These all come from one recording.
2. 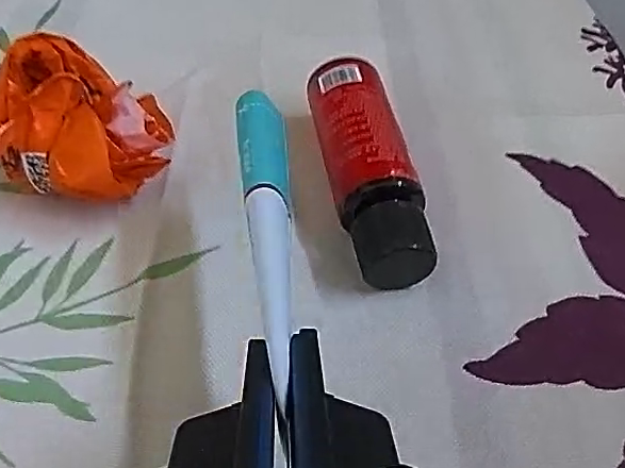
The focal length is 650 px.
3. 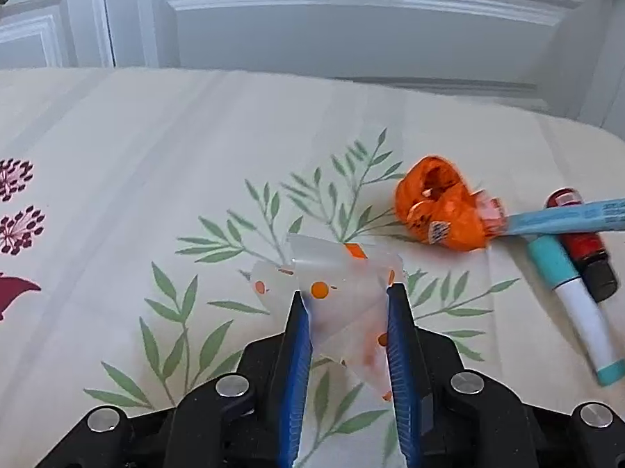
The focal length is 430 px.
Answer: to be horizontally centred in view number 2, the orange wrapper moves right.
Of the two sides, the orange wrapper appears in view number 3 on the right.
